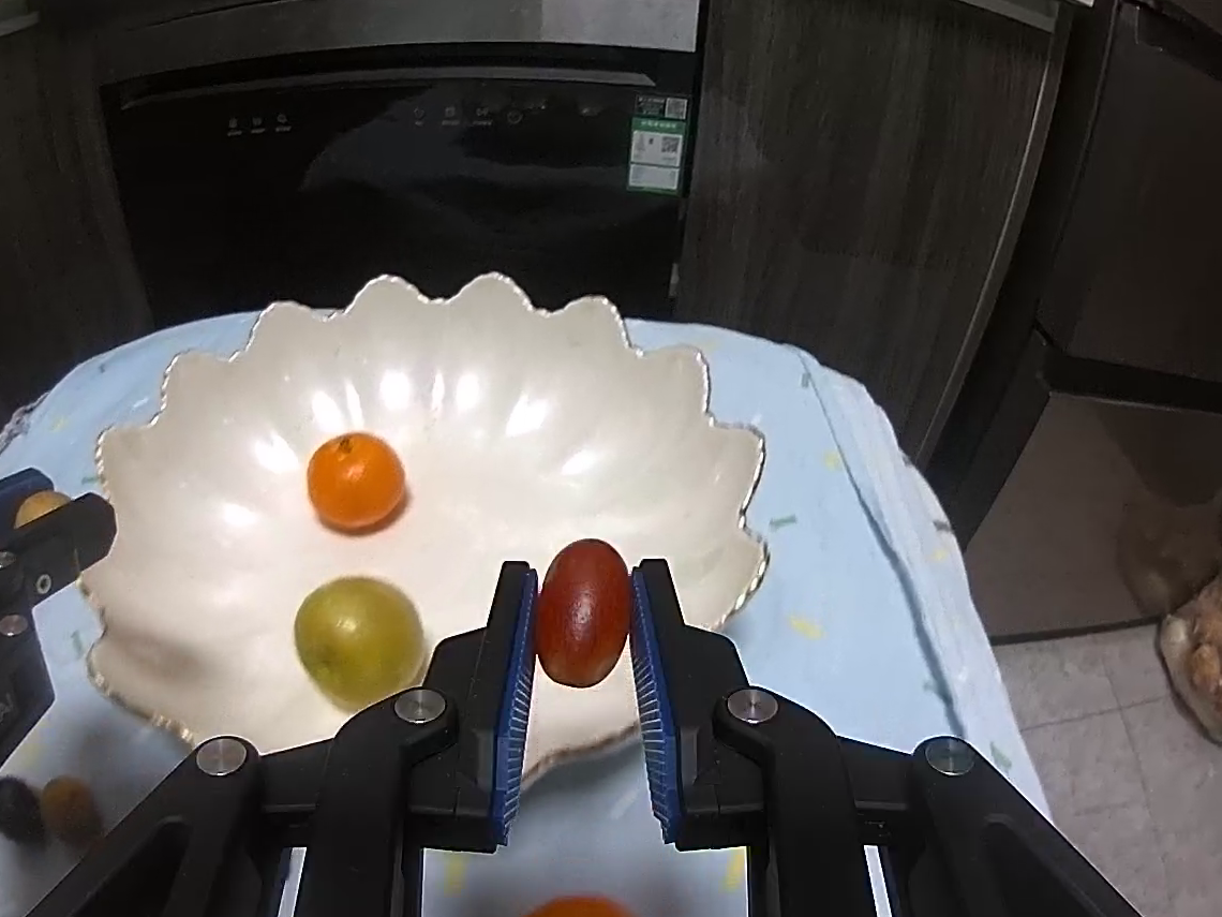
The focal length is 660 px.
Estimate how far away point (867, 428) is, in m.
0.356
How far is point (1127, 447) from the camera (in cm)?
51.3
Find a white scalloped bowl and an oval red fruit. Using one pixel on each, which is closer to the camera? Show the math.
White scalloped bowl: pixel (533, 433), depth ≈ 33.8 cm
Oval red fruit: pixel (581, 608), depth ≈ 11.0 cm
Depths: 11.0 < 33.8
Closer to the camera: oval red fruit
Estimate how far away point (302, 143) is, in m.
0.526
